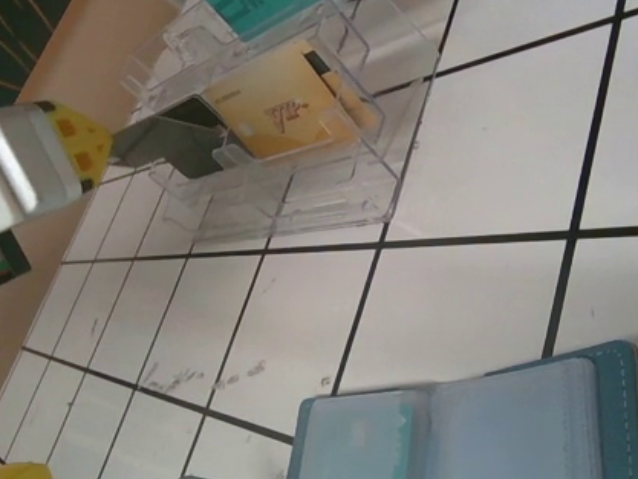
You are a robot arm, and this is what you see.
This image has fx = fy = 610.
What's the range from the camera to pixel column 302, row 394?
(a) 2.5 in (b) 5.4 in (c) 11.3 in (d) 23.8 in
(c) 11.3 in
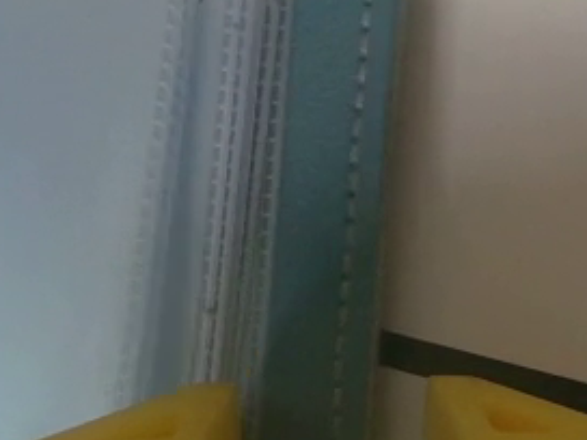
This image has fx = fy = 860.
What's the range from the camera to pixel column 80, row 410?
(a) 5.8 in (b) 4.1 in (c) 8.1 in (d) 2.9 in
(b) 4.1 in
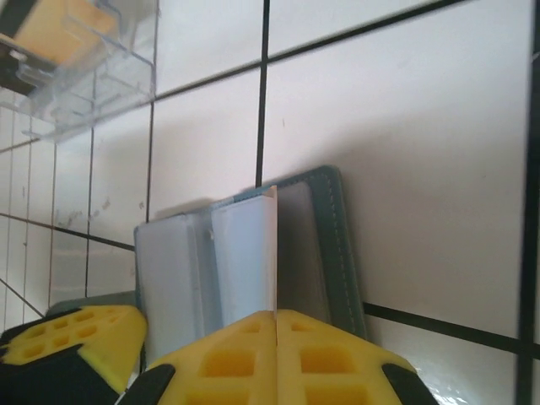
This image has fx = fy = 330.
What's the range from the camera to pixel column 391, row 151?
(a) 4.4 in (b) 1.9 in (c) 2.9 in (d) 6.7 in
(a) 4.4 in
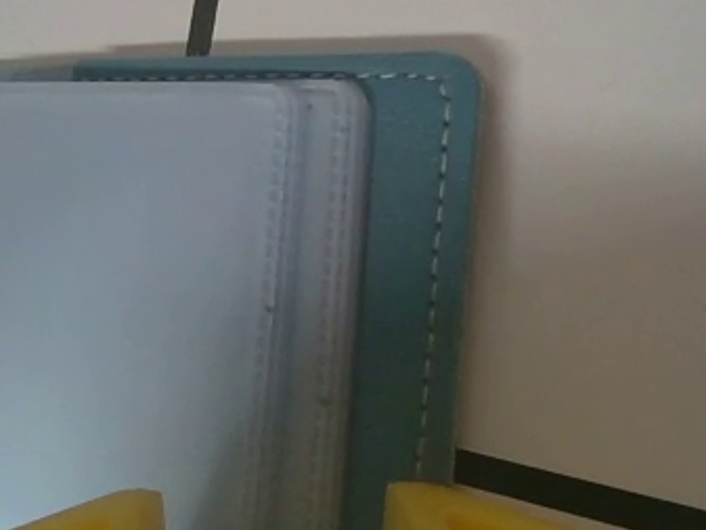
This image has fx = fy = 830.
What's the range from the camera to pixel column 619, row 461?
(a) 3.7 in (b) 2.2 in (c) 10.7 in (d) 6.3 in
(a) 3.7 in
